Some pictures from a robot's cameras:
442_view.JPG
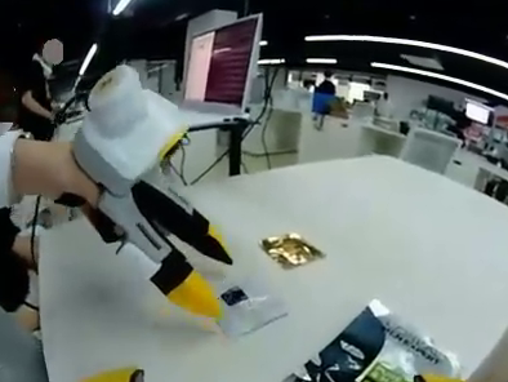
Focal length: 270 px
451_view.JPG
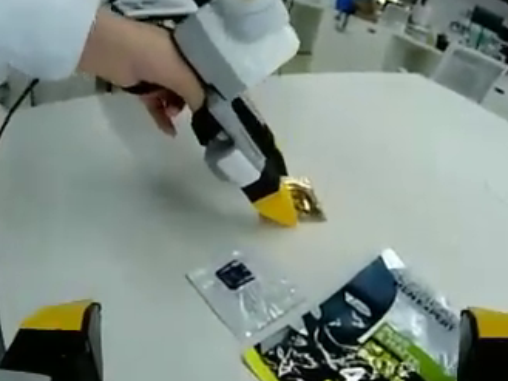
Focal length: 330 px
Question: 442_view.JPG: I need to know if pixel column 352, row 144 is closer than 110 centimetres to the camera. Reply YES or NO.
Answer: NO

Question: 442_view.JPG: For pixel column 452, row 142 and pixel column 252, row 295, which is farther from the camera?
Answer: pixel column 452, row 142

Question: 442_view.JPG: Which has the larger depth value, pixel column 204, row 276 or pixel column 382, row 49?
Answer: pixel column 382, row 49

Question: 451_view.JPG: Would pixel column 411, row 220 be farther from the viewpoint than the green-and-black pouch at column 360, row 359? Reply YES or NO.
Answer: YES

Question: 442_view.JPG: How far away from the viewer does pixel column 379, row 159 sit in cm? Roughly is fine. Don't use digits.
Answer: ninety-seven centimetres

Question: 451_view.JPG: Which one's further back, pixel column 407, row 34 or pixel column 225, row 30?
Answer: pixel column 407, row 34

